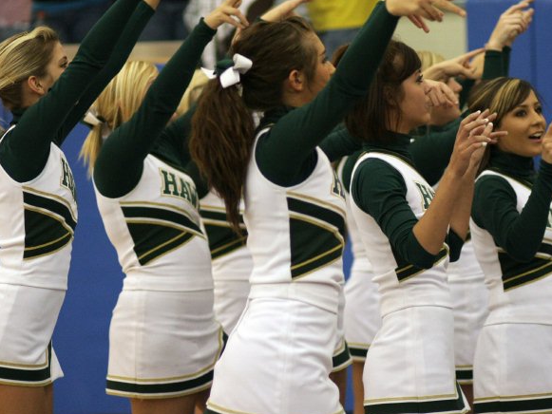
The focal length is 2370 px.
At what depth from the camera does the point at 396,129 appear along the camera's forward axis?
20.0 feet

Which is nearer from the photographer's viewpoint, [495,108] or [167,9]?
[495,108]

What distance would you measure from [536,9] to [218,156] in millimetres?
5623

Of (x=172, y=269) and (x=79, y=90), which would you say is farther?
(x=172, y=269)

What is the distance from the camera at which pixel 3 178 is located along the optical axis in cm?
643

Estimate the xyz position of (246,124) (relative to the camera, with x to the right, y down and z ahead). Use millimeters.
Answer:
(-68, -189, 5451)

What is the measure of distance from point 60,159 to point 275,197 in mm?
1471

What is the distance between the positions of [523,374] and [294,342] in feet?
4.16

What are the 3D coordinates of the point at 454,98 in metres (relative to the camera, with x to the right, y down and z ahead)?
(0.51, -0.31, 6.75)

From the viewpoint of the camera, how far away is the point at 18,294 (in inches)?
254

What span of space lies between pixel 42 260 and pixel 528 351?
135 centimetres

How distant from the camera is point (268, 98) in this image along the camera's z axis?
555cm

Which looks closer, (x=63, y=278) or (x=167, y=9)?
(x=63, y=278)

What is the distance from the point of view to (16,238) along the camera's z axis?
6490 mm

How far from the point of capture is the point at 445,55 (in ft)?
34.7

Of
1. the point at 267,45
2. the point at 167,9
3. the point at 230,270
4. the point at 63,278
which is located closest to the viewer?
the point at 267,45

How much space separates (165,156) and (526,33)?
12.6ft

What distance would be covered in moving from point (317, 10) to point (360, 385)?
3202 mm

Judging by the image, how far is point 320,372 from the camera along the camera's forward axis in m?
5.26

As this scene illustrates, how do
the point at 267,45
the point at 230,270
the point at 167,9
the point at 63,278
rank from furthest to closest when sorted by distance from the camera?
the point at 167,9 → the point at 230,270 → the point at 63,278 → the point at 267,45

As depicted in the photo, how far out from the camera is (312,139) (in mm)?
5002

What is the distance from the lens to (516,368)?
6343mm

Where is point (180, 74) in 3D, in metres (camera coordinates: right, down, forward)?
(-0.23, -0.32, 5.71)
